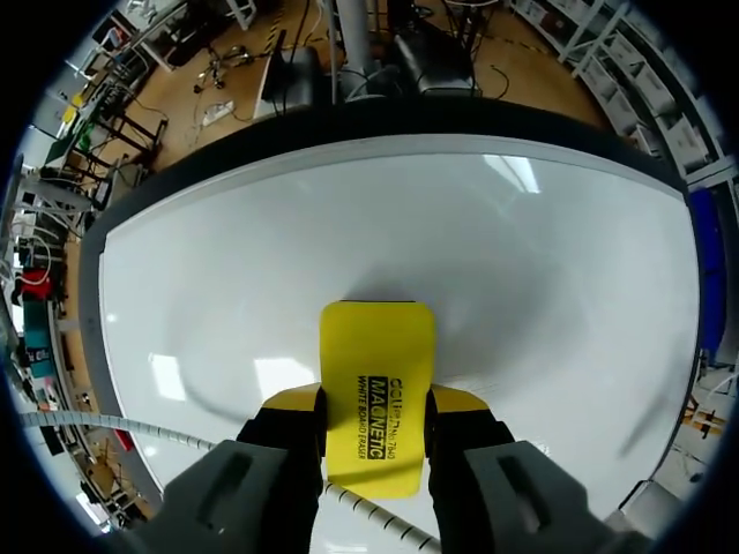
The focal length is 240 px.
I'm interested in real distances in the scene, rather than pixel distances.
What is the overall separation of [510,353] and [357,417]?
0.323 ft

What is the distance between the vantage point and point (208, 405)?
13.5cm

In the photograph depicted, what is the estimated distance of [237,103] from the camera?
38.39 inches

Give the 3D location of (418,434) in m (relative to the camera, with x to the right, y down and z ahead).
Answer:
(0.018, 0.064, 0.088)

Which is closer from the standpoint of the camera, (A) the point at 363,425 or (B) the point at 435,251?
(A) the point at 363,425

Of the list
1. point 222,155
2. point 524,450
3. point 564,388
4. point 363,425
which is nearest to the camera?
point 524,450

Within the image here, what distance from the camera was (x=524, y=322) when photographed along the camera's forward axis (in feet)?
0.42

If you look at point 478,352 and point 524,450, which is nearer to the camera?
point 524,450

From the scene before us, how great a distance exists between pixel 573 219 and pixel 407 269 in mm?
131

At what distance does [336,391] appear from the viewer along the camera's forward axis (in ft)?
0.30

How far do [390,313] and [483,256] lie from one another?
7.3cm

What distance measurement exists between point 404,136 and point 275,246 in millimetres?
107

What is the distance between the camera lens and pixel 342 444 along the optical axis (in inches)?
3.46

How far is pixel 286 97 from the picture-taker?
1.960 ft

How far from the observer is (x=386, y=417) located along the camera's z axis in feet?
0.29

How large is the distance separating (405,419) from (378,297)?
0.07 metres

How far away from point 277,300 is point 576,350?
8.06 inches

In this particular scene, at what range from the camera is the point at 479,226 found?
131 mm

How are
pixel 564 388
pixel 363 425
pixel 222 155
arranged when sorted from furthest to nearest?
pixel 222 155 → pixel 564 388 → pixel 363 425

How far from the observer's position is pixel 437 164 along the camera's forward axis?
0.13 m

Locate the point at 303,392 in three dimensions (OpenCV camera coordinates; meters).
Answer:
(-0.029, 0.044, 0.087)

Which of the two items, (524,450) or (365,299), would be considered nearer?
(524,450)

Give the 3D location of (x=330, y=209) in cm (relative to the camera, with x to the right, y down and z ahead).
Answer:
(-2.6, -4.3, 13.6)
